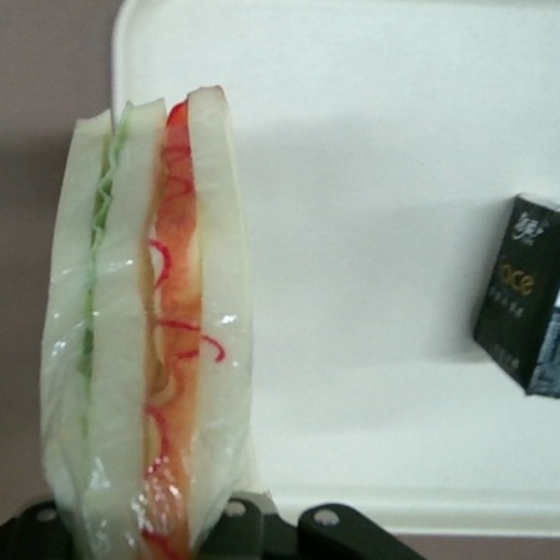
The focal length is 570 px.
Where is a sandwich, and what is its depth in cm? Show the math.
Location: (147, 367)
Opposite edges: (43, 337), (251, 337)
Size in pixels = 251 - 43 = 208 px
True size ≈ 4.3 cm
Distance from the camera = focal length · true size / size in pixels = 570 · 4.3 / 208 = 11.8 cm
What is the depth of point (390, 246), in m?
0.273
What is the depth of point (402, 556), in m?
0.099
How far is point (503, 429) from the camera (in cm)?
29.6
